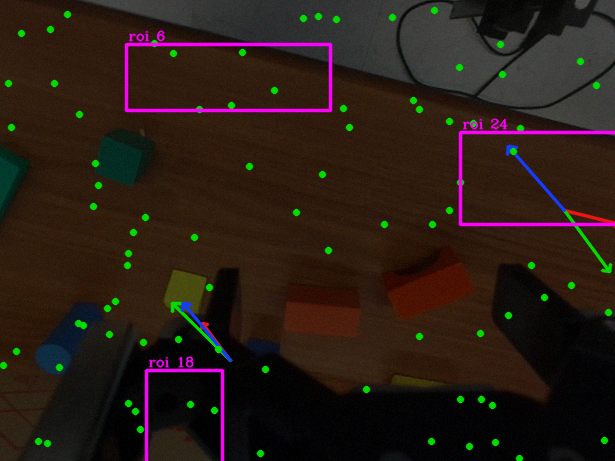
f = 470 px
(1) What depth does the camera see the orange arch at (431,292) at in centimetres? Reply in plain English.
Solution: The image puts the orange arch at (431,292) at a depth of 37.0 cm.
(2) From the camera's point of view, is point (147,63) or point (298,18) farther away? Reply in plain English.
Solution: In this photo, of point (298,18) and point (147,63), the more distant one is point (298,18).
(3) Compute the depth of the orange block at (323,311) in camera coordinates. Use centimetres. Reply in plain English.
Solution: Looking through the camera, the orange block at (323,311) is about 37.5 cm away.
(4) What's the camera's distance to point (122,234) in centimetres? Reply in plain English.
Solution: From the viewpoint of this photo, point (122,234) is 38.4 cm away.
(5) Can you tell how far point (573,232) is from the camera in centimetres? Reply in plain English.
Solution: The distance between the lens and point (573,232) is 38.1 cm.
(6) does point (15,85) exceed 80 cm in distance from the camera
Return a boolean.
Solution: False
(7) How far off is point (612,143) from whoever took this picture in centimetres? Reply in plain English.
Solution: From the lens, point (612,143) is about 35.8 cm away.
